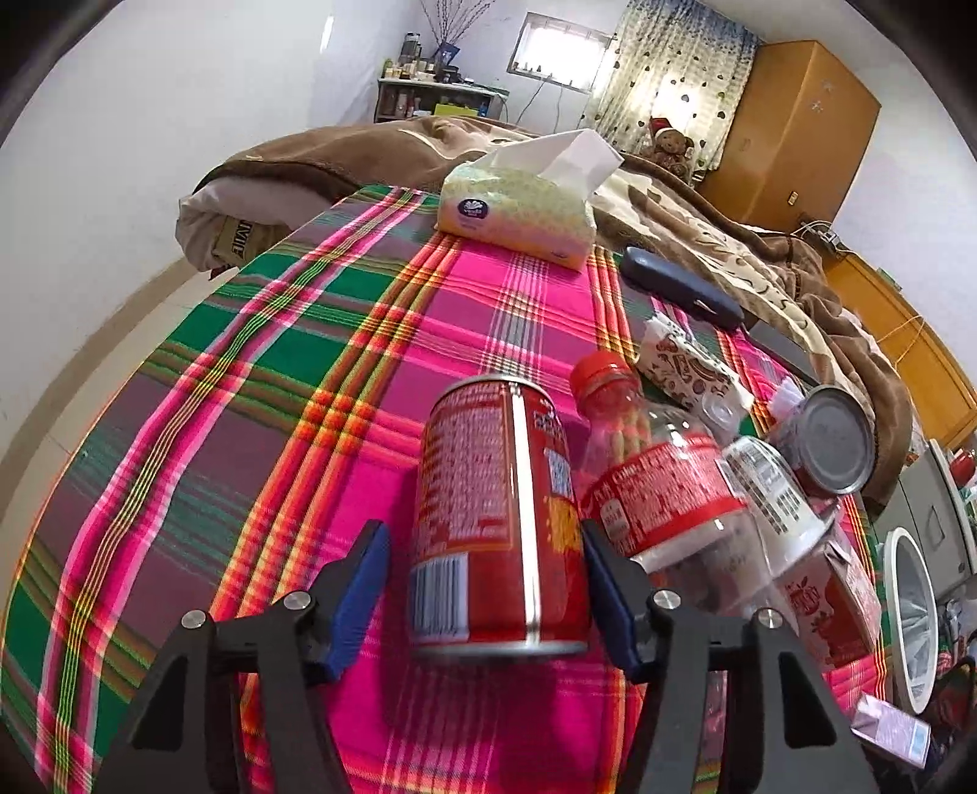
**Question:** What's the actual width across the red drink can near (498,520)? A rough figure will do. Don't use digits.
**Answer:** Four centimetres.

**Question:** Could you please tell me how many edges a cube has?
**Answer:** Twelve edges.

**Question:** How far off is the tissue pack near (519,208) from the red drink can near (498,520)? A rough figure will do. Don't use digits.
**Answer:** Twenty-seven centimetres.

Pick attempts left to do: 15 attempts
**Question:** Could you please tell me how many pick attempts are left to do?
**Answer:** There are 15 pick attempts left to do.

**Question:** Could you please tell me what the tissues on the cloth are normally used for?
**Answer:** Tissues are normally used for wiping hands, faces or small spills.

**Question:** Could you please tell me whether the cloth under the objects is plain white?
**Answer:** No, the cloth has a colourful plaid pattern.

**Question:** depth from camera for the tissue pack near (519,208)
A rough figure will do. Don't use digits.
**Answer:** Twenty-seven centimetres.

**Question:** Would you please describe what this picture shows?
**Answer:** A gripper with black and blue fingers is positioned around a red can on a colourful plaid cloth, with a bottle, tissues and other items nearby in a bedroom.

